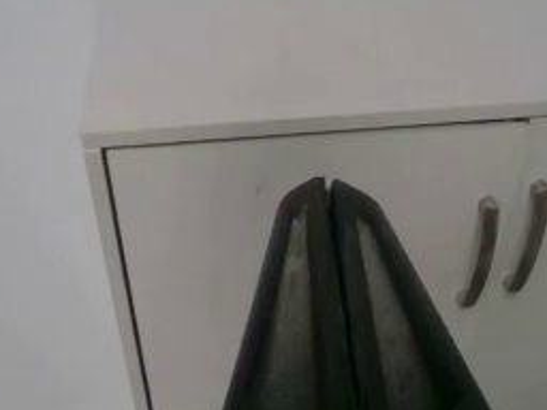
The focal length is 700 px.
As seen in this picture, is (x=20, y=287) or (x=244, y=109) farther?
(x=20, y=287)

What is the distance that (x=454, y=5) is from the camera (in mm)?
495

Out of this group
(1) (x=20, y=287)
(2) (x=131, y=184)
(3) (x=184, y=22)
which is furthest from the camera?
(1) (x=20, y=287)

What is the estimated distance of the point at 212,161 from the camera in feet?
1.213

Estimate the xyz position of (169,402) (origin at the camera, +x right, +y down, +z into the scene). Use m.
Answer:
(-0.074, 0.139, 0.484)

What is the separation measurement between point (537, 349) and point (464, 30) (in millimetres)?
244

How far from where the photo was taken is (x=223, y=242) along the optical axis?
404mm

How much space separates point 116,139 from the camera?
351 mm

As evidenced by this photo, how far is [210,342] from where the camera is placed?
45.2 cm

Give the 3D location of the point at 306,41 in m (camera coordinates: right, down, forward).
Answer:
(0.020, -0.102, 0.438)

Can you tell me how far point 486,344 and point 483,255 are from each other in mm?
106

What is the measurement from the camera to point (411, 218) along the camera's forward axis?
41.9 centimetres

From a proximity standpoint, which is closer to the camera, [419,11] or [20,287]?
[419,11]

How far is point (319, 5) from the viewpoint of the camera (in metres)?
0.488

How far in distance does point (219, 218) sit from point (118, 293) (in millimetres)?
76

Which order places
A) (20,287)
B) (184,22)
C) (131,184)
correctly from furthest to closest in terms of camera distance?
(20,287) > (184,22) > (131,184)

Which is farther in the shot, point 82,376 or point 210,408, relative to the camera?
point 82,376

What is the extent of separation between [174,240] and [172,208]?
0.075 ft

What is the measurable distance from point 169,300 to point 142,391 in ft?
0.282

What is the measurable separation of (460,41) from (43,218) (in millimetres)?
467

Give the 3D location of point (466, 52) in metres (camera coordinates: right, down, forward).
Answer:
(0.117, -0.093, 0.429)

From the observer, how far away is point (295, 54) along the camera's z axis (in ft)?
1.389

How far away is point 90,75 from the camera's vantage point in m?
0.398
